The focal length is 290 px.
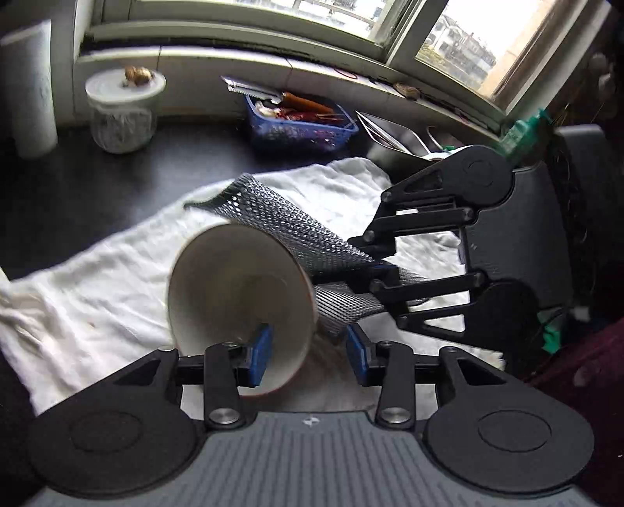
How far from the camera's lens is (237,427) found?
0.055m

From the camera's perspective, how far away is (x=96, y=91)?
219mm

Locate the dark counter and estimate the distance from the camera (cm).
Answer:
(117, 179), 26.8 cm

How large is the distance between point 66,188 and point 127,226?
10.6 cm

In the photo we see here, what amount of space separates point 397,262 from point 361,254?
18.1 centimetres

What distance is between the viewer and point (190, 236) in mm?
263

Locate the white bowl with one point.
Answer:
[238, 296]

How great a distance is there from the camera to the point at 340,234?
33.6 centimetres

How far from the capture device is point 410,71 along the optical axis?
49.8 cm

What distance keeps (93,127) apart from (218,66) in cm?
19.3

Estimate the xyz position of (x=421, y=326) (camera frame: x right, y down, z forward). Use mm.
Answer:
(64, 39, 156)

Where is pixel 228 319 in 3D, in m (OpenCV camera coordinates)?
(-0.051, 0.038, 0.176)

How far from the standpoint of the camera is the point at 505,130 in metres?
0.708

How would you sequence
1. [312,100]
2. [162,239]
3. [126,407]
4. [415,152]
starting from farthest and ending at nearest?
[415,152] → [312,100] → [162,239] → [126,407]

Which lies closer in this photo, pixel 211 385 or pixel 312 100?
pixel 211 385

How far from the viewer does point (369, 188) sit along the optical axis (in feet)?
1.326

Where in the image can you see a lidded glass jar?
(121, 113)

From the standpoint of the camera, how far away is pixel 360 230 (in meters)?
0.352

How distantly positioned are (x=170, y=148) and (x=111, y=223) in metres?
0.138

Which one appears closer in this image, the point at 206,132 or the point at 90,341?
the point at 90,341

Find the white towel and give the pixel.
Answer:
(98,281)
